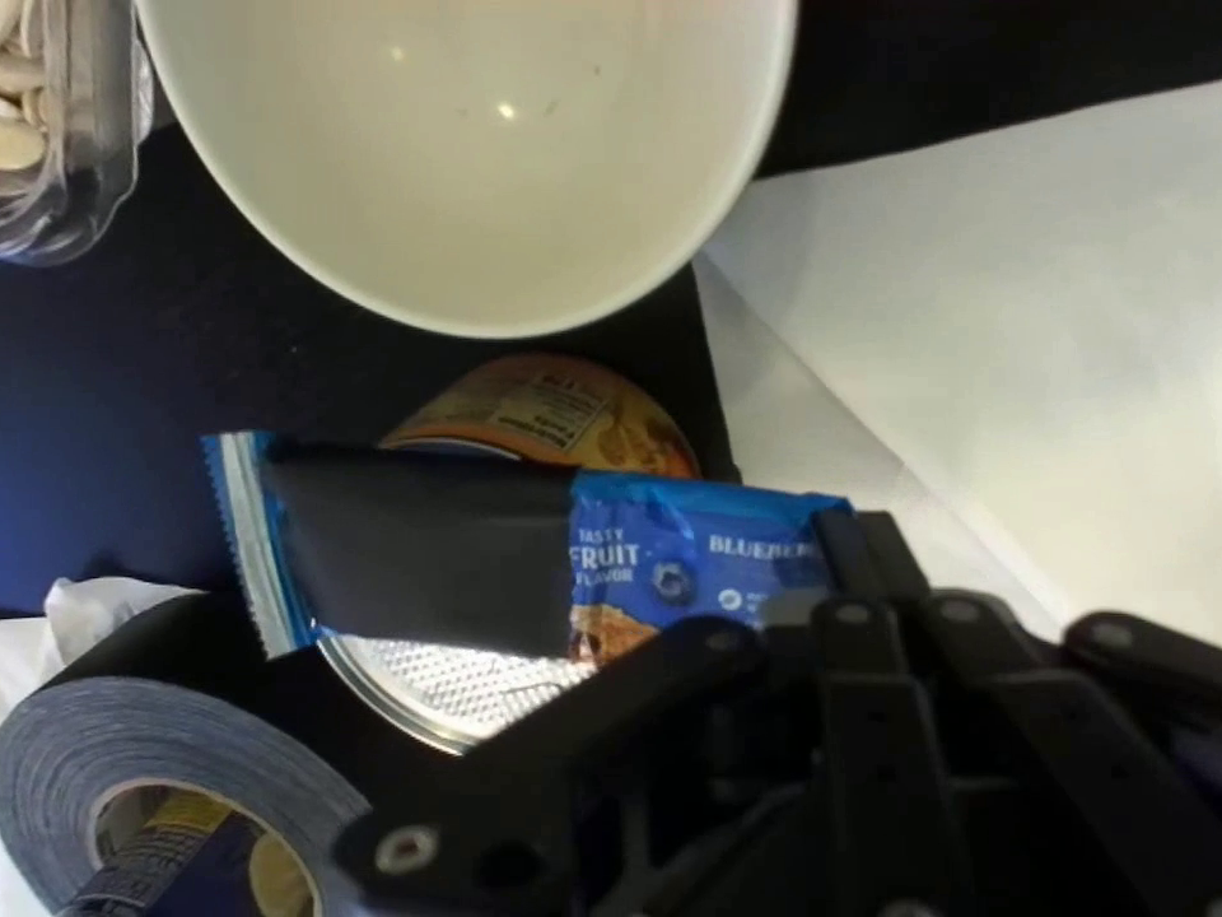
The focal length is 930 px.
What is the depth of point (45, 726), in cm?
28.7
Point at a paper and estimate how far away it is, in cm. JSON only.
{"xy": [1141, 357], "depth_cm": 21.6}
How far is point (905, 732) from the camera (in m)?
0.095
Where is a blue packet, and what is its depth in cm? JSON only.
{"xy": [517, 552], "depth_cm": 17.7}
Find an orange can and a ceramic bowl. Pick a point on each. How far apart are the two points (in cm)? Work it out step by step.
Orange can: pixel (558, 409), depth: about 21.4 cm
Ceramic bowl: pixel (480, 166), depth: about 20.4 cm
Difference in the image plane: about 5.5 cm
Depth difference = 21.4 - 20.4 = 1.0 cm
Straight-line distance = sqrt(difference in the image plane^2 + depth difference^2) = sqrt(5.5^2 + 1.0^2) = 5.6 cm
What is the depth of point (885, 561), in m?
0.147
